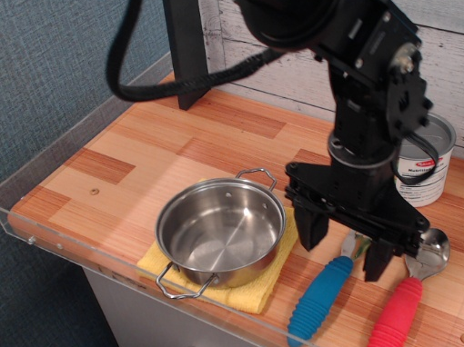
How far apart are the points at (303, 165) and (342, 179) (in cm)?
4.5
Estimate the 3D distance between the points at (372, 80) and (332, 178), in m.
0.095
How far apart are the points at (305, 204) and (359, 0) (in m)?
0.170
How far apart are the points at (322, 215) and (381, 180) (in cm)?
6.6
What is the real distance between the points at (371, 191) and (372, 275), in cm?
7.3
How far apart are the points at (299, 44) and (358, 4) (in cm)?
3.9
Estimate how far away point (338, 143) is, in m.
0.325
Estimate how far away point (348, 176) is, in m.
0.335
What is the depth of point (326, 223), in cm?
41.7
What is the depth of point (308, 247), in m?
0.406
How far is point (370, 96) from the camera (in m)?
0.301
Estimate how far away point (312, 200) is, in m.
0.380
